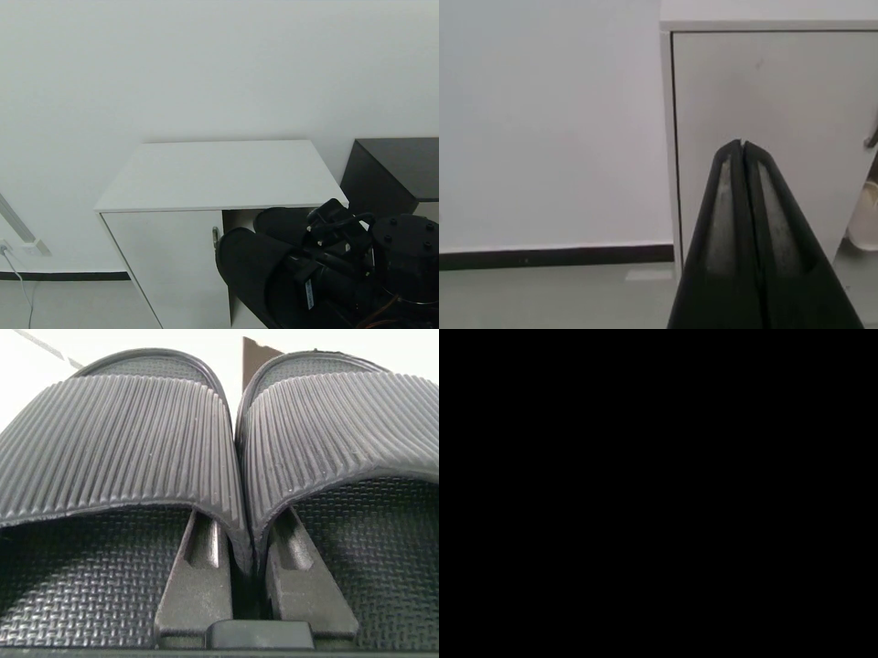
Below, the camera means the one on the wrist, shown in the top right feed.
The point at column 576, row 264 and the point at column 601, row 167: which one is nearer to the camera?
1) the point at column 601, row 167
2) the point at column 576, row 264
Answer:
1) the point at column 601, row 167
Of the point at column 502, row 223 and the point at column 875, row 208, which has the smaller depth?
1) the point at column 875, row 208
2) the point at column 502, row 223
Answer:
1) the point at column 875, row 208
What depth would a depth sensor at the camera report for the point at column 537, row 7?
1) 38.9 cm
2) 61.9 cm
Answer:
2) 61.9 cm
